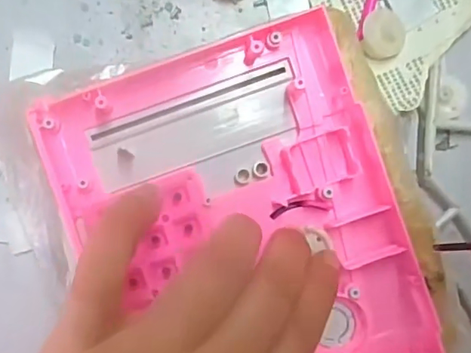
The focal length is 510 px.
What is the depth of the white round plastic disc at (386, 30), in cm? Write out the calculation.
Endpoints: (383, 7), (383, 60)
True span ≈ 2.6 cm
Apparent span = 60 − 7 = 53 px
Depth = focal length × true span / apparent span = 510 × 2.6 / 53 = 25.0 cm
